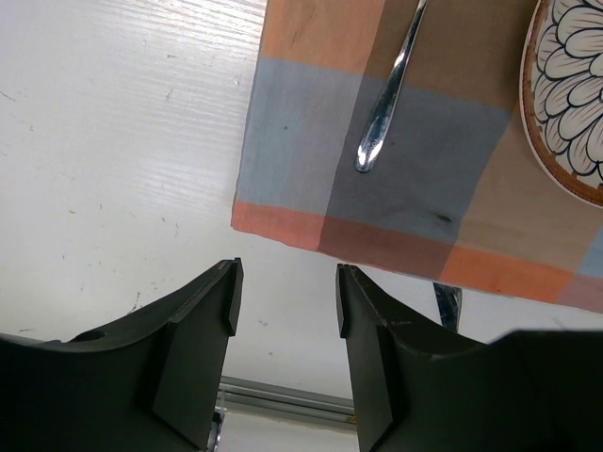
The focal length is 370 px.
> What's the lateral misalignment of the cloth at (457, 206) relative to the jaws? Roughly is fine.
Something like 0.12 metres to the right.
> Which side would I find the patterned round plate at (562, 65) on relative to my fingers, left or right?
Should be right.
> What is the remaining forward travel for the fingers to reach the silver metal fork? Roughly is fine.
0.14 metres more.
> how far ahead along the gripper direction is the cloth
Roughly is fine.
Roughly 0.11 metres ahead of the tips.
> How far is it, along the gripper's heading, from the fingertips to the patterned round plate? Roughly is fine.
Estimated 0.14 metres.
> Left or right: where is the silver metal fork relative to the jaws?
Right, as far as I can tell.
